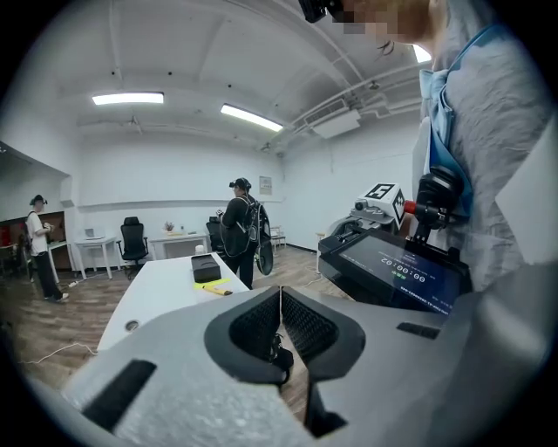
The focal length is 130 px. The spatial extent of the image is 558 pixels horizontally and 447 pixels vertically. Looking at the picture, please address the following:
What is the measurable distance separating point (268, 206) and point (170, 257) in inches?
116.21

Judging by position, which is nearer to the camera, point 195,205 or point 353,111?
point 353,111

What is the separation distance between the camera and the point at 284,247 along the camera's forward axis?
387.4cm

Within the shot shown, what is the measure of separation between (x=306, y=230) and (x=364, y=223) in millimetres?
3405

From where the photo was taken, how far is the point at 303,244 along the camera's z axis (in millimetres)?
3675

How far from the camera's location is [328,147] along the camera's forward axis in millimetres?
2831

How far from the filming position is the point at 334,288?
5.478 ft

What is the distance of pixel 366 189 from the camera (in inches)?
90.28

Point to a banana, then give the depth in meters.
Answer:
[216,290], 0.489 meters

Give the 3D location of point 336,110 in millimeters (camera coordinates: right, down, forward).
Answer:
(994, -1944, 1755)

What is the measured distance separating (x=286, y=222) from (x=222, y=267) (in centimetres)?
346.4

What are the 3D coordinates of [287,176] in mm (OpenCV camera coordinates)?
(250, -1457, 4013)

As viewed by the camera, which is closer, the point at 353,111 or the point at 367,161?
the point at 353,111

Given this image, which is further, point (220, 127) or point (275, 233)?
point (275, 233)

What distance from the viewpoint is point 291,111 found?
236.6cm

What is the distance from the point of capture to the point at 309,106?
7.152 feet

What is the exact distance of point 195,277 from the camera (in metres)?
0.554

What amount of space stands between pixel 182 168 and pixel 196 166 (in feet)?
1.096
